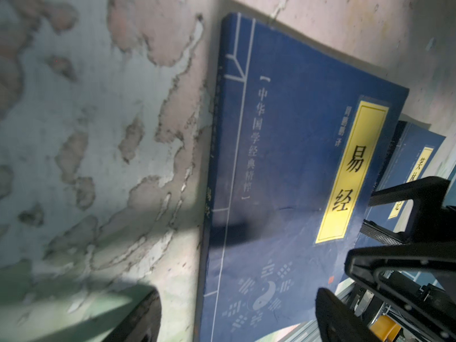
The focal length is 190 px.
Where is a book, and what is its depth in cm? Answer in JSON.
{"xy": [306, 115], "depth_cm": 8.8}
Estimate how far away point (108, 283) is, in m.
0.08
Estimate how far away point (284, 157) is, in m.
0.09
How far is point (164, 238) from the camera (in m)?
0.09
